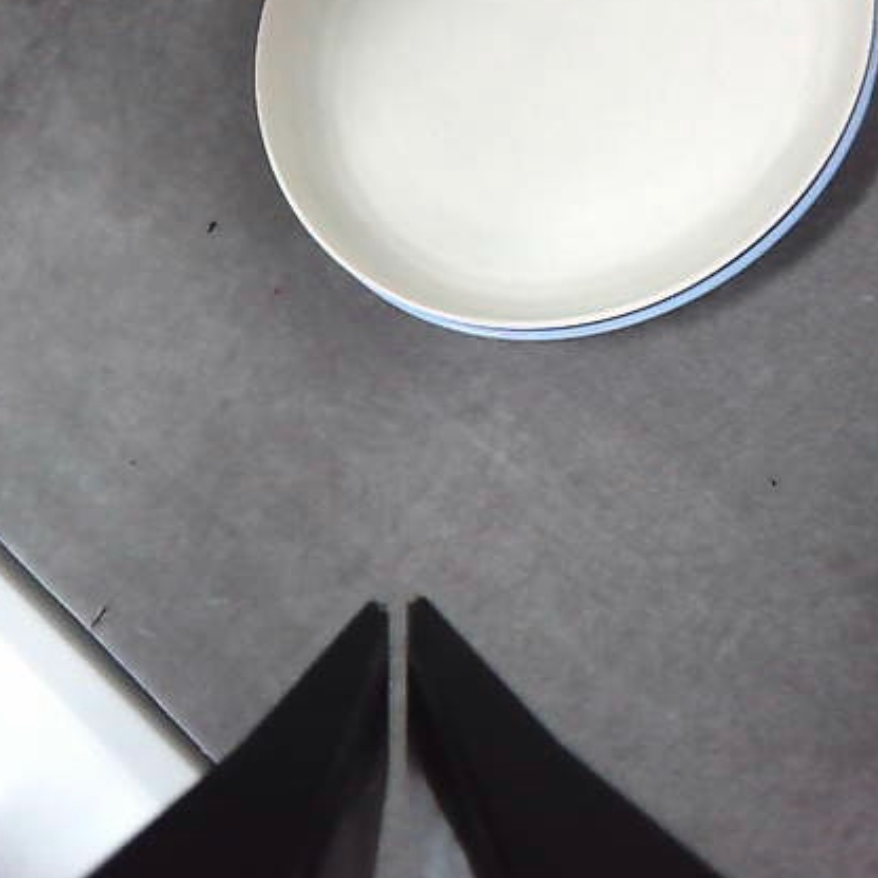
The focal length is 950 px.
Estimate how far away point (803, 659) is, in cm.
28.1
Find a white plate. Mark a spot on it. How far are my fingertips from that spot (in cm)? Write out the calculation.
Where the fingertips would meet: pixel (400, 632), depth ≈ 12.3 cm
White plate: pixel (541, 112), depth ≈ 33.9 cm
Forward = object depth - fingertip depth = 33.9 - 12.3 = 21.6 cm
Right of the fingertips ≈ 5.2 cm
Down from the fingertips ≈ -13.4 cm
Straight-line distance = sqrt(forward^2 + right^2 + down^2) = sqrt(21.6^2 + 5.2^2 + (-13.4)^2) = 25.9 cm
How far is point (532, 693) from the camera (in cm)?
30.5
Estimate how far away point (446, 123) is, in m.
0.352
